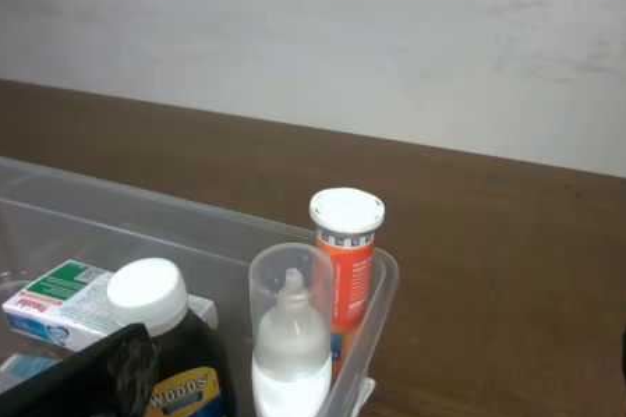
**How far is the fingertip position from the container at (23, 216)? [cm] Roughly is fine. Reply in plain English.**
Right now, the container at (23, 216) is 35 cm from the gripper tips.

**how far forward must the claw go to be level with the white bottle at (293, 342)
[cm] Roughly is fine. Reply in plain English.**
Ignoring sideways offset, the white bottle at (293, 342) is ahead of the fingertips along the gripper's axis by 5 cm.

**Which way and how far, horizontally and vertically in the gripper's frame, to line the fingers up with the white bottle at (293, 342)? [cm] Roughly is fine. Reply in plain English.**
To line the gripper up with the white bottle at (293, 342) in its own frame, it should move 3 cm left and 5 cm down.

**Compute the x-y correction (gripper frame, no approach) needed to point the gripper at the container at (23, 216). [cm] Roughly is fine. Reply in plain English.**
In the end effector's frame, pointing the fingers straight at the container at (23, 216) calls for a shift of 26 cm left and 9 cm down.

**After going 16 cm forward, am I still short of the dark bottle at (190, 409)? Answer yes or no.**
no

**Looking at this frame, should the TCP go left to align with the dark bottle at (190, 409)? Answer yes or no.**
yes

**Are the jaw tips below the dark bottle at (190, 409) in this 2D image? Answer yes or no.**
No.

